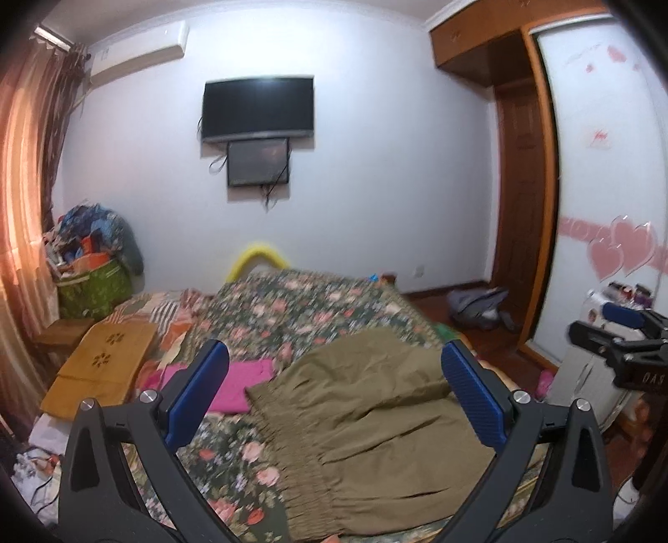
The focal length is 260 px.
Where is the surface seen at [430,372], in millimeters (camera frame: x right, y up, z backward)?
(179, -194, -431)

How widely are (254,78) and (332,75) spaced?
0.546 metres

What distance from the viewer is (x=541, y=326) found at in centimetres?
111.0

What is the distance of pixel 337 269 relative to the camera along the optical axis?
1866mm

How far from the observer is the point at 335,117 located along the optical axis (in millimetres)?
1535

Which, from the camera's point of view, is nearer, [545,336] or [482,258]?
[545,336]

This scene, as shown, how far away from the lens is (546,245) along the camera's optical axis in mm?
1015

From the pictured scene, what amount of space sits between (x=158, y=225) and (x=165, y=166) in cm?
39.8

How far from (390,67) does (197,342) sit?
2.127 metres

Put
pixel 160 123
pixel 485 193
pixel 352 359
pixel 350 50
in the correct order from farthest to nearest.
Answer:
pixel 485 193 > pixel 350 50 > pixel 160 123 > pixel 352 359

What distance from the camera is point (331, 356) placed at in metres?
0.530

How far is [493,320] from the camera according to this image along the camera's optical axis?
1.484 meters

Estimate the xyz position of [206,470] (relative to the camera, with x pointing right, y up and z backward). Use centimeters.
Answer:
(-19.3, -30.1, -25.7)

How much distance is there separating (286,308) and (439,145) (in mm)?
1809

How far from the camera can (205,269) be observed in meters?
1.594

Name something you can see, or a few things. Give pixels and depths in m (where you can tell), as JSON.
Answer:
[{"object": "pink cloth", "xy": [238, 386], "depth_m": 0.457}, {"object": "wooden lap table", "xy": [101, 363]}, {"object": "flowered bedspread", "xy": [292, 309], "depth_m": 0.785}, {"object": "green bag", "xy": [93, 285]}, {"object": "television", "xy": [258, 110], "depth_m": 1.330}, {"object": "pants", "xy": [367, 422], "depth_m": 0.321}]

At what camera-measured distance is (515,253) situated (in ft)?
6.171

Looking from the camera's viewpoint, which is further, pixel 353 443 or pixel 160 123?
pixel 160 123
